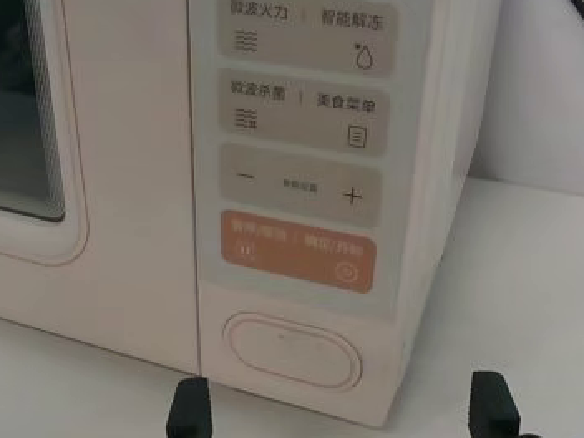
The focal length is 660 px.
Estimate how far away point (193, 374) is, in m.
0.29
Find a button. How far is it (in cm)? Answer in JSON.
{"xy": [294, 350], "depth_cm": 25.7}
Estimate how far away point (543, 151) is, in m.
0.50
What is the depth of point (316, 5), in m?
0.20
